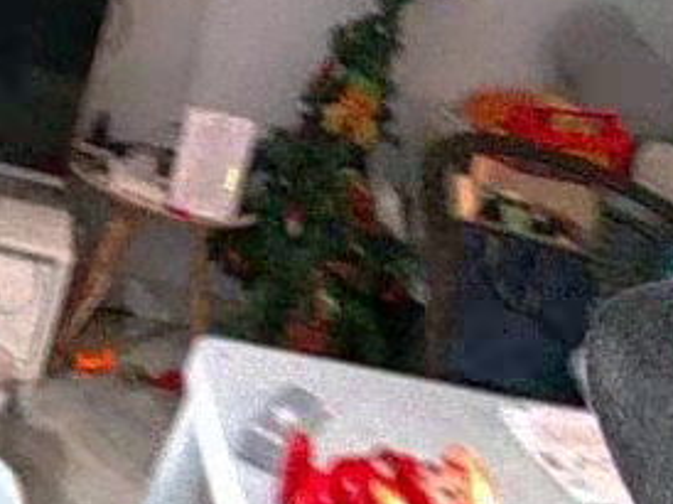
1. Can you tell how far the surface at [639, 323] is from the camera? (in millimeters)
101
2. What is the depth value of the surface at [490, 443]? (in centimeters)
110.3
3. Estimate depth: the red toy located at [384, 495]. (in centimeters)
79.6
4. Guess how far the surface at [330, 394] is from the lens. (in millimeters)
1071
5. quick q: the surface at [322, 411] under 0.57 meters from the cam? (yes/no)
no
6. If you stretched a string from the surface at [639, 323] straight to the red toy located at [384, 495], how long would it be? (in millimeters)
719
